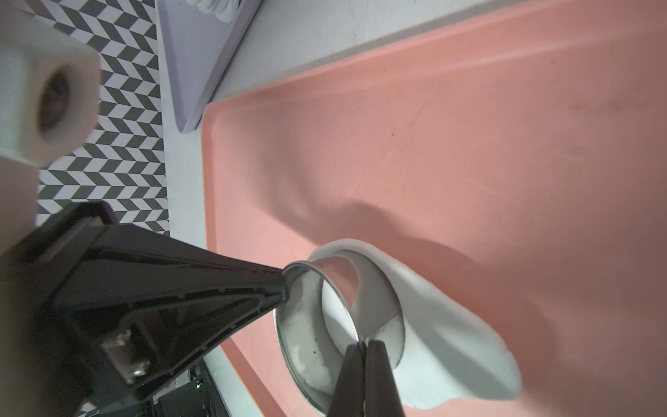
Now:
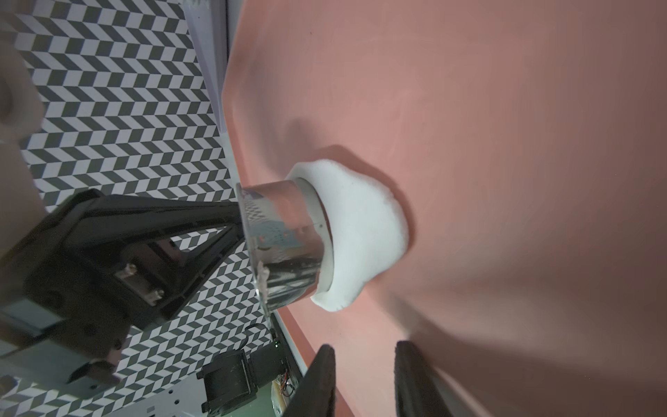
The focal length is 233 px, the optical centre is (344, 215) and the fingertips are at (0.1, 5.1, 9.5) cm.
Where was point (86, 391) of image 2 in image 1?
out of view
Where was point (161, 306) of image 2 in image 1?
[139, 384]
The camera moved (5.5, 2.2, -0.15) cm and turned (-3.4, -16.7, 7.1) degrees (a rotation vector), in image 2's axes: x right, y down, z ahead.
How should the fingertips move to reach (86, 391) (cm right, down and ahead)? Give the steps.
In image 1: out of view, so can't triangulate
Depth ≈ 12.3 cm
Right of the camera ≈ -13.7 cm
Down from the camera ≈ 8.6 cm
Offset = (right, down, depth) - fingertips = (-13.7, 8.6, 12.3) - (0.1, 5.1, 9.5) = (-13.8, 3.5, 2.8) cm
Between the fingers? no
